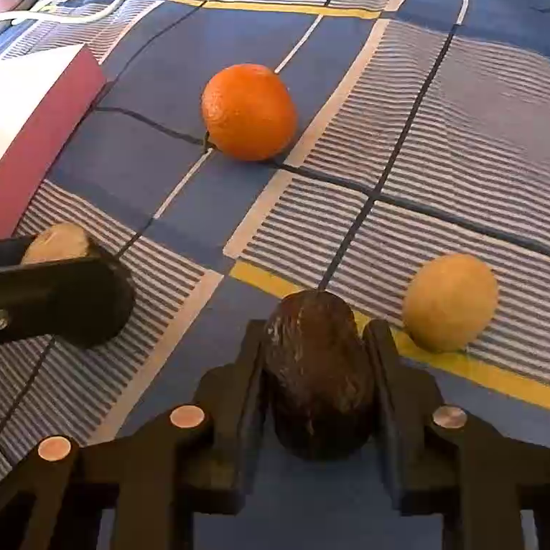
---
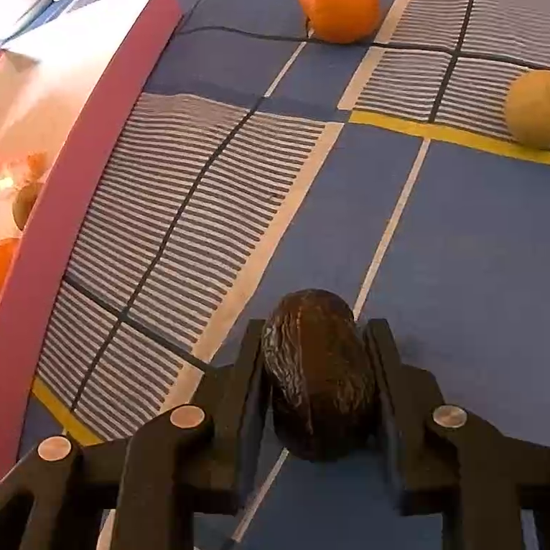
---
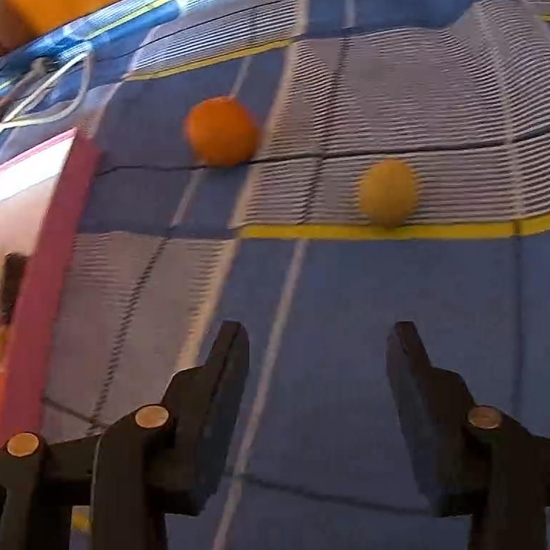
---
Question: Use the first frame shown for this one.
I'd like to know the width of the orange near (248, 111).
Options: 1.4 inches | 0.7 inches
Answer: 1.4 inches

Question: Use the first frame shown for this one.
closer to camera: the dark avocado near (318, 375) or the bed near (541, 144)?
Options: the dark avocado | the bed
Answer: the dark avocado

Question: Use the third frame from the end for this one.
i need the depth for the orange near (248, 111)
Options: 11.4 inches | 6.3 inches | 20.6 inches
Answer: 6.3 inches

